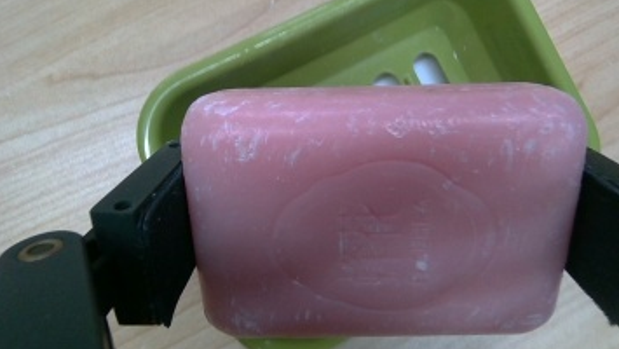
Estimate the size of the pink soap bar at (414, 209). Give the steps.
Real span ~ 7.7 cm
Endpoints: (190, 214), (573, 207)
Span in pixels = sqrt((573 - 190)**2 + (214 - 207)**2) = 383 px
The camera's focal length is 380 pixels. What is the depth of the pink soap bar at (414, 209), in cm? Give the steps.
Distance from the camera = focal length * real span / span in pixels = 380 * 7.7 / 383 = 7.6 cm
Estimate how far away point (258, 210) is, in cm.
7.3
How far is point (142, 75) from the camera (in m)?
0.144
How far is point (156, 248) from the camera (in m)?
0.070
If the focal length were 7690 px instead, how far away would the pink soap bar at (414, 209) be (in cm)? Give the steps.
Distance from the camera = focal length * real span / span in pixels = 7690 * 7.7 / 383 = 154.6 cm
